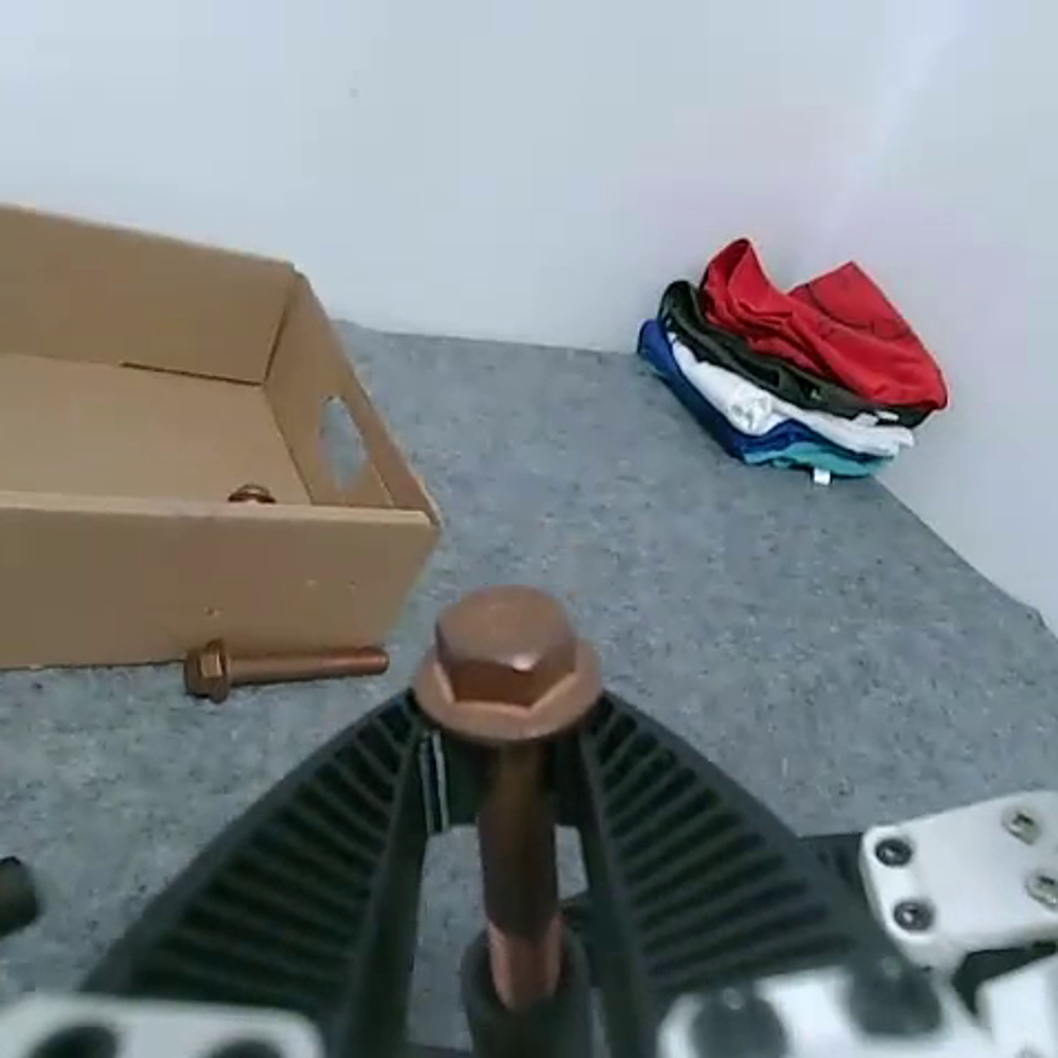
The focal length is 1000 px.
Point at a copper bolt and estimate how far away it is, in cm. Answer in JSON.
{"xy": [209, 669], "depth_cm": 32.9}
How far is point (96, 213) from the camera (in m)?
0.482
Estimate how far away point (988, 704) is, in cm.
56.9
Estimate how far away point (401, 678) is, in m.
0.383
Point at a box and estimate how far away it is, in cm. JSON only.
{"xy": [76, 386], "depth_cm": 43.4}
